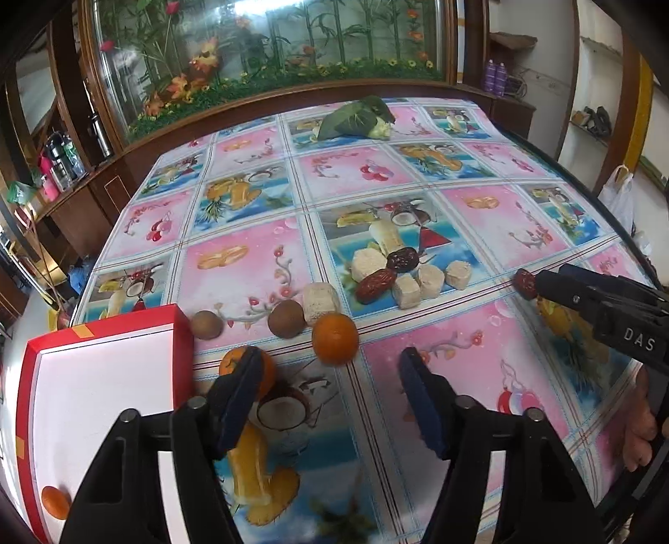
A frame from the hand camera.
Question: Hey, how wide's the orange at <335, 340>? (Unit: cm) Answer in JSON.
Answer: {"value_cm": 2.7}

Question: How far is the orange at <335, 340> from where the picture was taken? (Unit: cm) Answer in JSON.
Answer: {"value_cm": 14.1}

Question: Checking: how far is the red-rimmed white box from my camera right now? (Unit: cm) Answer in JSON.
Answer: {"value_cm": 15.6}

